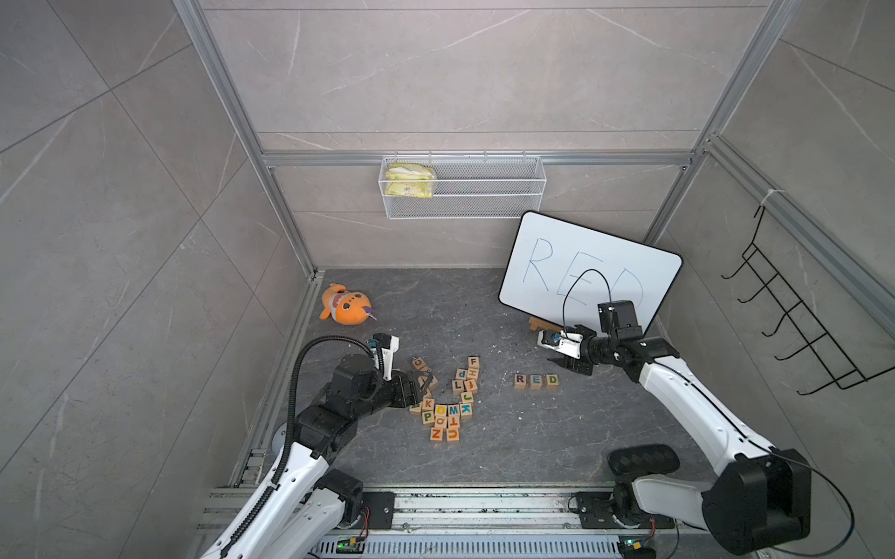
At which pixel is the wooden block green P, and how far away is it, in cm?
(428, 417), 86.2 cm
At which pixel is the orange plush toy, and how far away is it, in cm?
(344, 306), 101.4 cm
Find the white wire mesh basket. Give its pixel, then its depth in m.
(407, 194), 0.881 m
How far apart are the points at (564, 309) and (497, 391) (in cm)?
34.7
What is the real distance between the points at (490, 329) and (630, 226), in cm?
58.7
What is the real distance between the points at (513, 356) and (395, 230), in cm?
57.0
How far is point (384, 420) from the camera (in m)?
0.887
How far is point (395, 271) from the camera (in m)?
1.235
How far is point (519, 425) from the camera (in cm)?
87.6
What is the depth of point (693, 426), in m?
0.484
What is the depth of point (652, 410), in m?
0.900
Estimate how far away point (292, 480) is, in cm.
47.2
